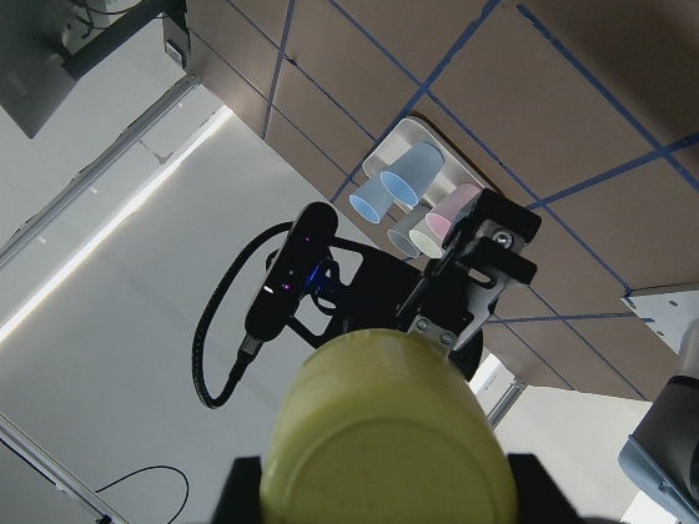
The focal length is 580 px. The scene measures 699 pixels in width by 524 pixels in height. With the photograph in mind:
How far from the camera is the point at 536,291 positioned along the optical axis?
109.3cm

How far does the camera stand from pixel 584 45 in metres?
0.584

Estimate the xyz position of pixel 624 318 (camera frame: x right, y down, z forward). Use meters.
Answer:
(0.445, 0.092, 0.944)

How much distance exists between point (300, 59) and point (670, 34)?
648mm

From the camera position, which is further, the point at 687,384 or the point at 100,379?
the point at 100,379

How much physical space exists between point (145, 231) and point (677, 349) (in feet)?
7.230

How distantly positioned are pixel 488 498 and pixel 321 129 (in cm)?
111.2

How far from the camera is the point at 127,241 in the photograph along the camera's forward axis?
254.4 centimetres

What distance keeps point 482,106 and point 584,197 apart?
0.593ft

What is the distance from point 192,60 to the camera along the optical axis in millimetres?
1404

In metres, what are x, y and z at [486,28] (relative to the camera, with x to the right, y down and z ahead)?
(0.153, -0.263, 0.659)

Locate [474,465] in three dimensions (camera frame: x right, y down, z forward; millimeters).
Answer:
(28, 46, 131)

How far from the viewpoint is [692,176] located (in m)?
0.619

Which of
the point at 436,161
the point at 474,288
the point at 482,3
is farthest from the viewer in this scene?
the point at 436,161

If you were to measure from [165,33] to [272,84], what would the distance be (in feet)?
1.268

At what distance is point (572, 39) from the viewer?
590 millimetres

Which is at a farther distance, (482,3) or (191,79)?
(191,79)

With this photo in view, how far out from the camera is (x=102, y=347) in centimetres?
247.8

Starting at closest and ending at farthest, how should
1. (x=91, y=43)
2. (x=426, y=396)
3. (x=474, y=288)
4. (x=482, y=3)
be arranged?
(x=426, y=396)
(x=474, y=288)
(x=482, y=3)
(x=91, y=43)

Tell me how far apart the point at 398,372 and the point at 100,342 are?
8.503ft

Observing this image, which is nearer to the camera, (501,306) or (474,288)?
(474,288)

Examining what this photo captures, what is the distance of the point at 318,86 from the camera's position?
1055mm

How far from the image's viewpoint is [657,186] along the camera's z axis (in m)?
0.666
